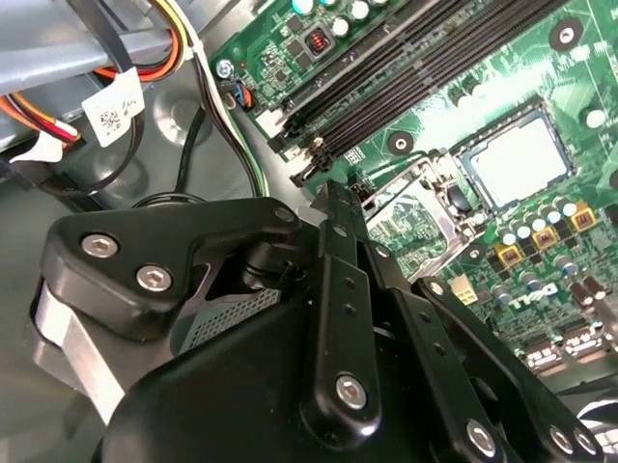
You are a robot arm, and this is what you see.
* **sensor-to-pixel (453, 40) distance:** 15.2 cm
* **farther of pixel (99, 321) and pixel (572, 173):** pixel (572, 173)
* **estimated depth of the cpu @ (517, 159):** 17.0 cm
* **pixel (360, 355) camera depth:** 7.2 cm
* **distance from the cpu @ (517, 159) to pixel (360, 355):** 14.0 cm
